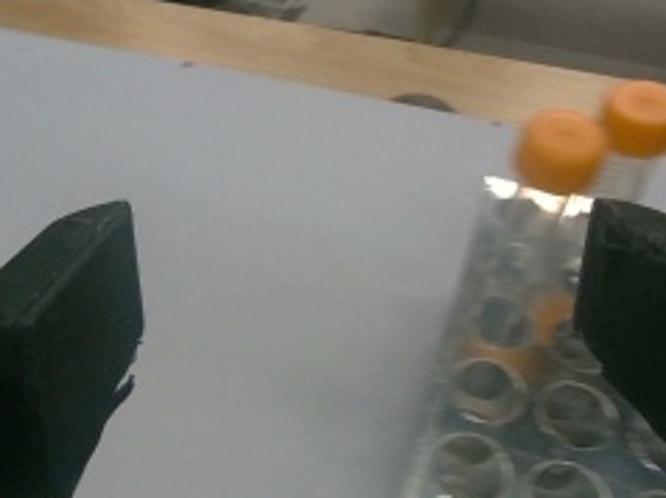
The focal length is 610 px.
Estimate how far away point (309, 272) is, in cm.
28.6
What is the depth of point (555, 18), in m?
1.760
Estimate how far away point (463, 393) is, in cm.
16.5
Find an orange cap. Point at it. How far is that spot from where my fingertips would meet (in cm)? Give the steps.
Where the fingertips would meet: pixel (363, 279), depth ≈ 11.2 cm
Orange cap: pixel (647, 107), depth ≈ 15.7 cm
Ahead = object depth - fingertip depth = 15.7 - 11.2 = 4.5 cm
Right of the fingertips ≈ 7.7 cm
Down from the fingertips ≈ -4.2 cm
Total distance = sqrt(ahead^2 + right^2 + down^2) = sqrt(4.5^2 + 7.7^2 + (-4.2)^2) = 9.9 cm
